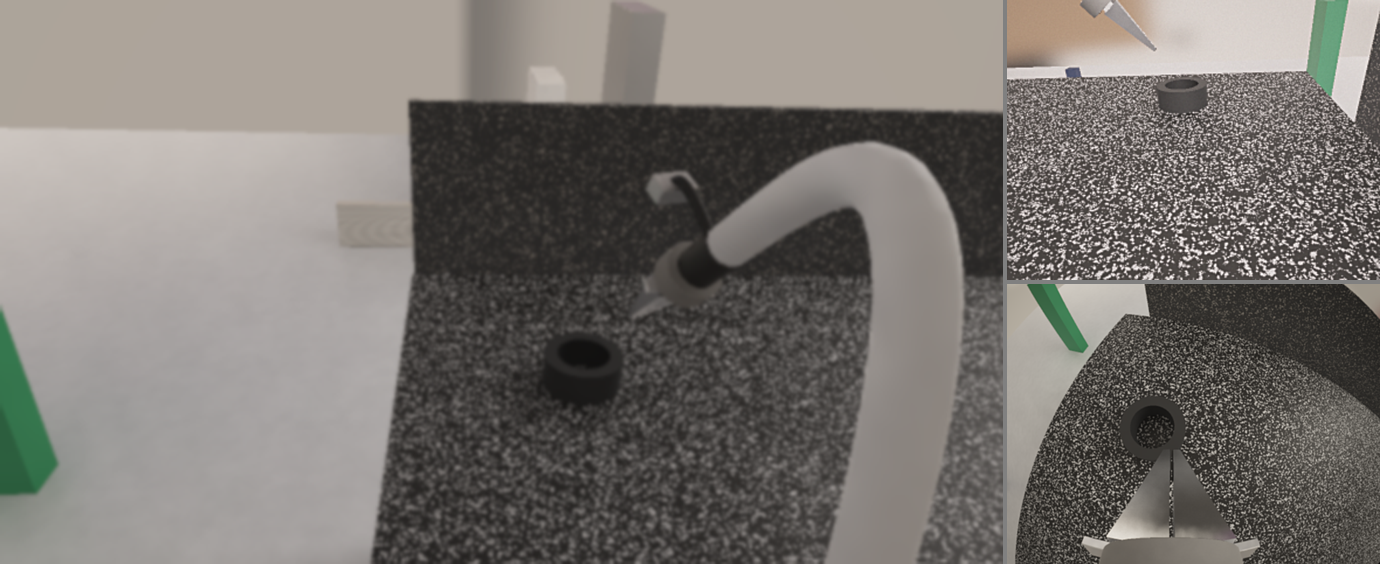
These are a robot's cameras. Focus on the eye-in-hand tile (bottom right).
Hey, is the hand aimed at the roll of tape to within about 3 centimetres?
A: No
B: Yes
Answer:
A
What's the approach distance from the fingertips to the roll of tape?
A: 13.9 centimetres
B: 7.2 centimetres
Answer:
A
